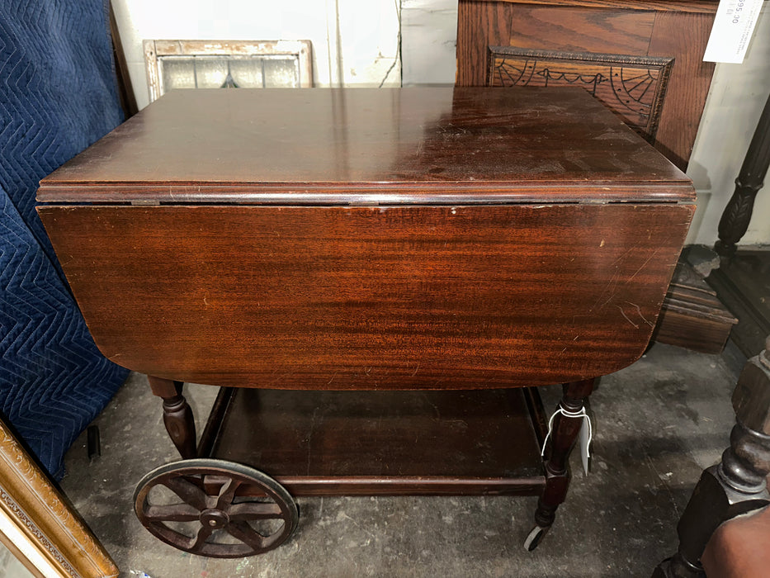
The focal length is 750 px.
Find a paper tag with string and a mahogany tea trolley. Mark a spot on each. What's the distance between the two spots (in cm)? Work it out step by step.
Paper tag with string: at (581, 437), depth ≈ 106.9 cm
Mahogany tea trolley: at (365, 291), depth ≈ 83.4 cm
Difference in the image plane ≈ 36.6 cm
Depth difference = 106.9 - 83.4 = 23.5 cm
Straight-line distance = sqrt(difference in the image plane^2 + depth difference^2) = sqrt(36.6^2 + 23.5^2) = 43.5 cm
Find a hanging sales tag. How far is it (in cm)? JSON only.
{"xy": [585, 442], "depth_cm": 103.6}
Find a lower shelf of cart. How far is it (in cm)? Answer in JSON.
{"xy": [385, 440], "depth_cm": 115.4}
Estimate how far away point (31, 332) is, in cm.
113.2
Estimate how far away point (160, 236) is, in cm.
81.1
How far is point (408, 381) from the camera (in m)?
0.901
